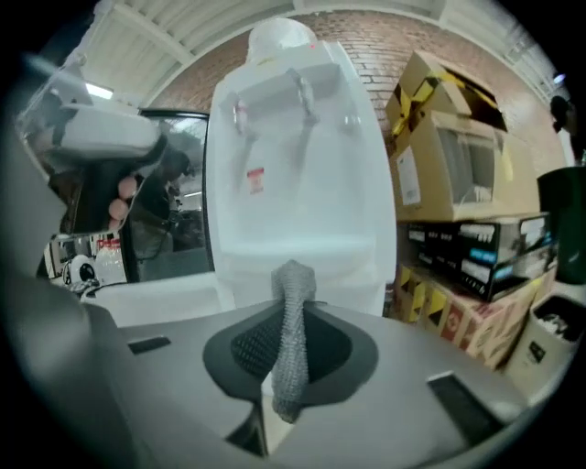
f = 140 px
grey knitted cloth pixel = (292, 341)
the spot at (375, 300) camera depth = 19.9 centimeters.
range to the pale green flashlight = Pale green flashlight not visible.
